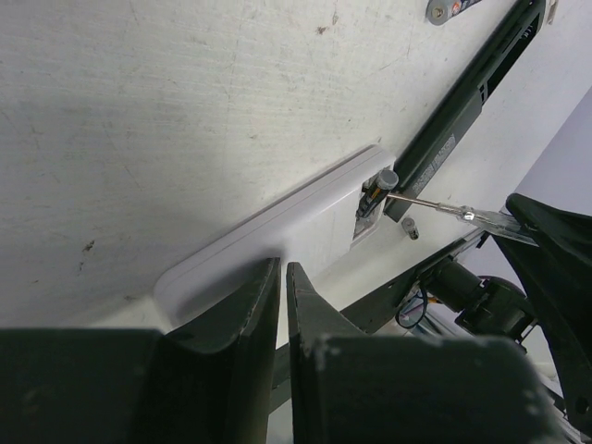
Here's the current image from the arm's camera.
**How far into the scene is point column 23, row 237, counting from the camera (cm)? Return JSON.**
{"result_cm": 8.9}

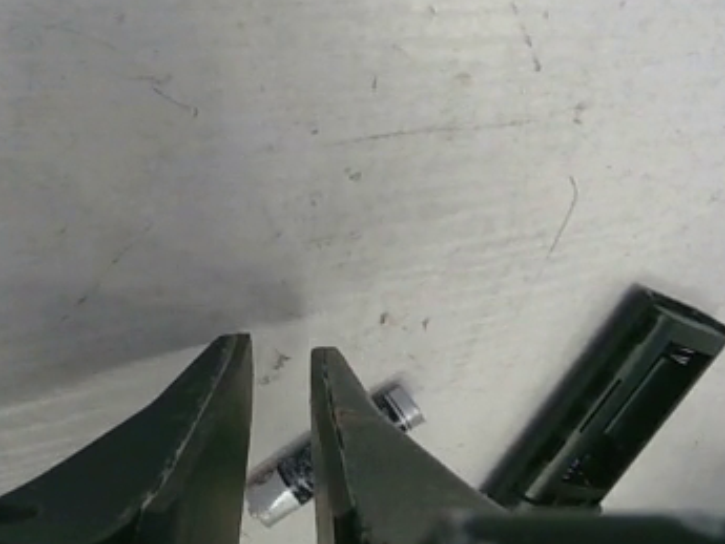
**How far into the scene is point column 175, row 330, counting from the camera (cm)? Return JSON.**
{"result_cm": 15.1}

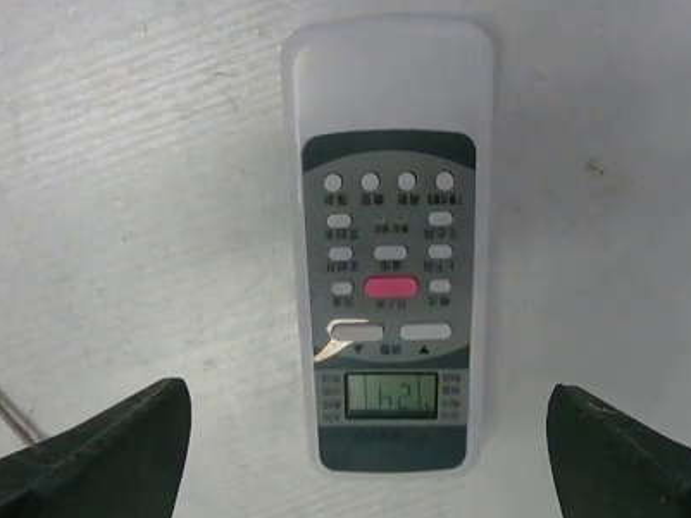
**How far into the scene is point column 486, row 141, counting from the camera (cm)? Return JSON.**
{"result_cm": 17.6}

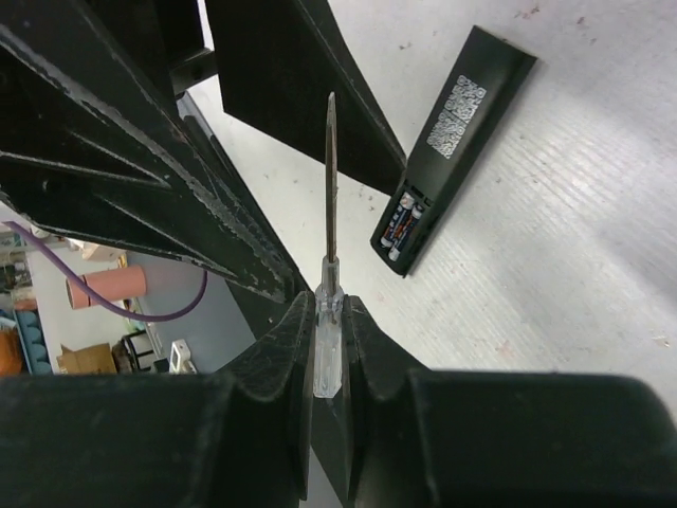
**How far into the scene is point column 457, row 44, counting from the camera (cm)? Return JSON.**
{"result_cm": 23.3}

